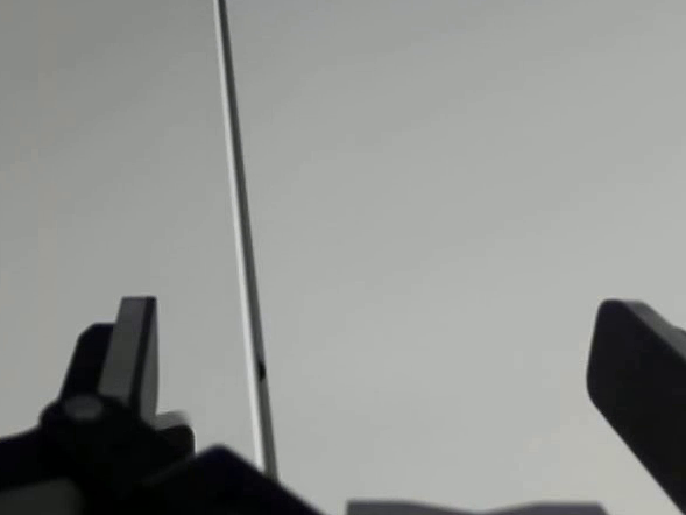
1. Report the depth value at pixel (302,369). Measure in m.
Approximately 0.409m.
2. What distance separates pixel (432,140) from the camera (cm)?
About 48.6cm.
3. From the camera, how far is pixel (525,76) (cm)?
It's 50.2cm away.
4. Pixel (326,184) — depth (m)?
Approximately 0.482m.
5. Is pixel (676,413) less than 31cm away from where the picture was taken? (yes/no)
Yes
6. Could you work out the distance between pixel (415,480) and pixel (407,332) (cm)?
About 7.5cm.
